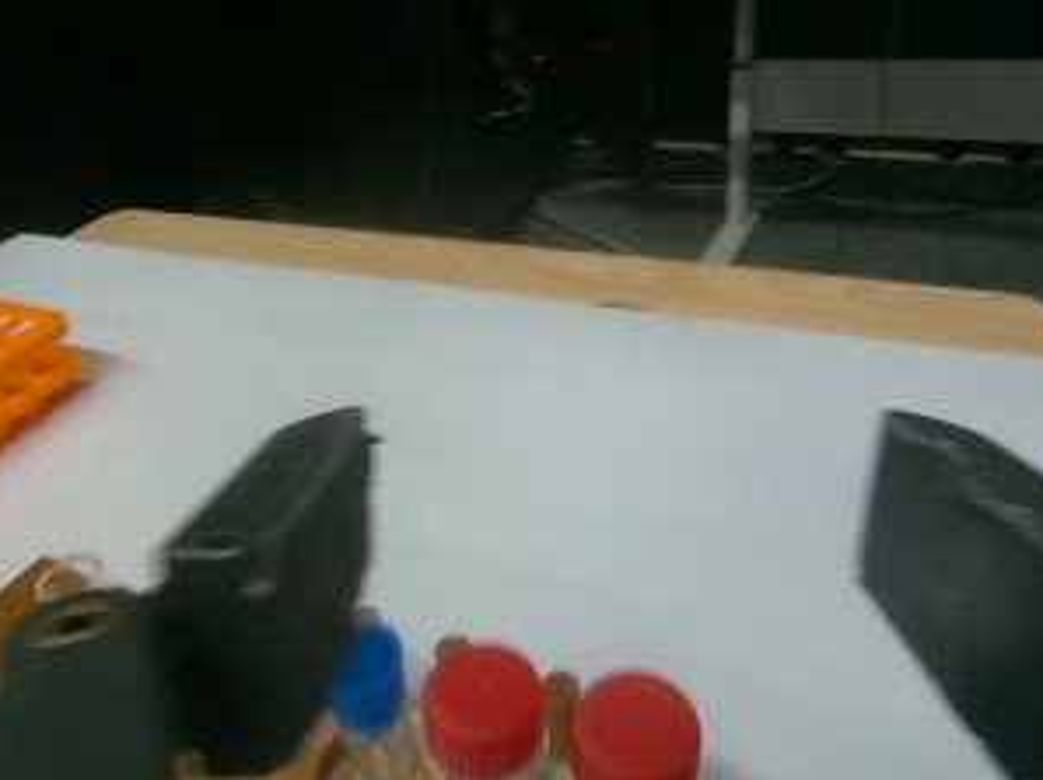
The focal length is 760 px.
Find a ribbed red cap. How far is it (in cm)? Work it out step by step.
Location: (638, 729)
Opposite edges: (575, 746), (698, 746)
Span in pixels = 698 - 575 = 123 px
True span ≈ 1.7 cm
Depth = focal length · true span / span in pixels = 760 · 1.7 / 123 = 10.5 cm
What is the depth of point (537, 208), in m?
2.059
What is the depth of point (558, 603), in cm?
30.0
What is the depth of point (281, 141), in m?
1.703
